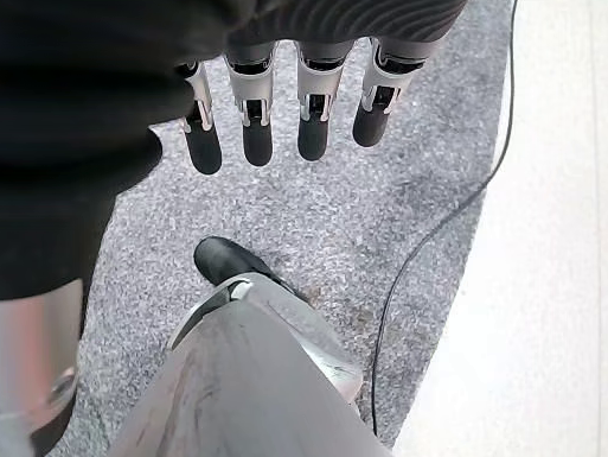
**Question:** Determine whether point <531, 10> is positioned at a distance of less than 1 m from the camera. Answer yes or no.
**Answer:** yes

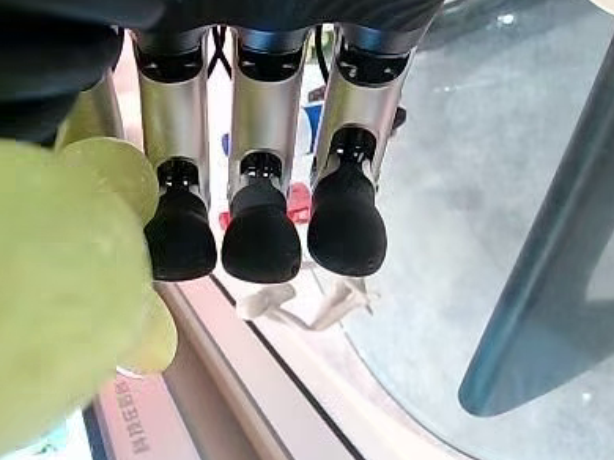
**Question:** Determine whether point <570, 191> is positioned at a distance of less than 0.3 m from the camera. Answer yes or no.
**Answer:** no

